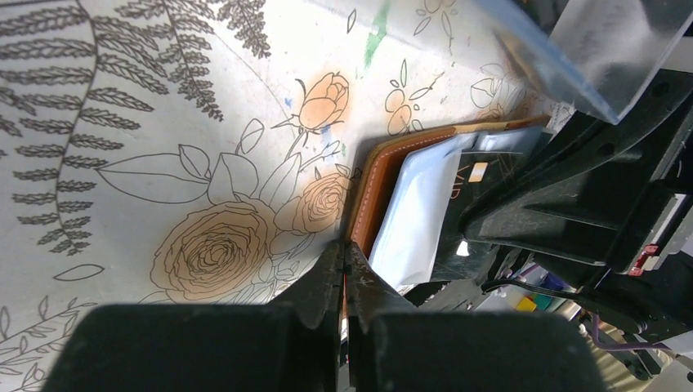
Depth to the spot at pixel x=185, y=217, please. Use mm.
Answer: 95 mm
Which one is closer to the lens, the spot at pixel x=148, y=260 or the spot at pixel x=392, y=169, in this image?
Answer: The spot at pixel x=148, y=260
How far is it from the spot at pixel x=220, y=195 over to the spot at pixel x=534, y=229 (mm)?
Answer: 176 mm
